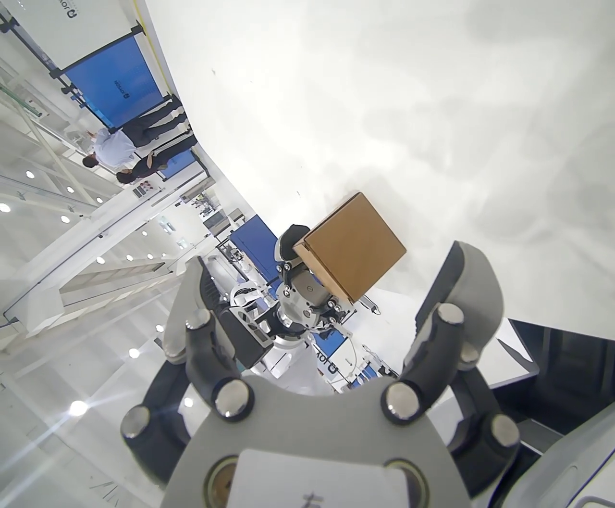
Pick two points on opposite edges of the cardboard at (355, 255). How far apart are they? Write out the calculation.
True span ≈ 8.4 cm
Edge pixels: (325, 218), (376, 281)
Span in pixels = √((376 − 325)² + (281 − 218)²) = 81 px
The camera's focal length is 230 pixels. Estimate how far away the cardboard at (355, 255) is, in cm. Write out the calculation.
Depth = focal length × true span / span in pixels = 230 × 8.4 / 81 = 23.9 cm
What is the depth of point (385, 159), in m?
0.184
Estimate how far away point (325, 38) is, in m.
0.150
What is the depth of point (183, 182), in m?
4.984
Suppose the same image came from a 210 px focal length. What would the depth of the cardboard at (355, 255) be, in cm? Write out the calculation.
Depth = focal length × true span / span in pixels = 210 × 8.4 / 81 = 21.8 cm
